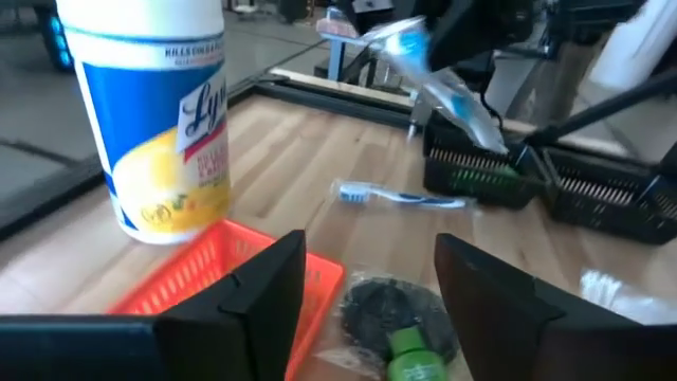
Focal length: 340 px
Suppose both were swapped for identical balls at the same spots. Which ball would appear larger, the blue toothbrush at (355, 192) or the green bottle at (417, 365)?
the green bottle
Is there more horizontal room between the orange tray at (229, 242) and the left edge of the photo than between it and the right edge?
no
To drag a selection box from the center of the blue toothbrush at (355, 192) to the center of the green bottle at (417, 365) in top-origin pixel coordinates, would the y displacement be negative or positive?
positive
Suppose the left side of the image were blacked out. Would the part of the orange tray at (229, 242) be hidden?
yes
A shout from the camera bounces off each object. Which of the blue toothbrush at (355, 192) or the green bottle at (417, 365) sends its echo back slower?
the blue toothbrush
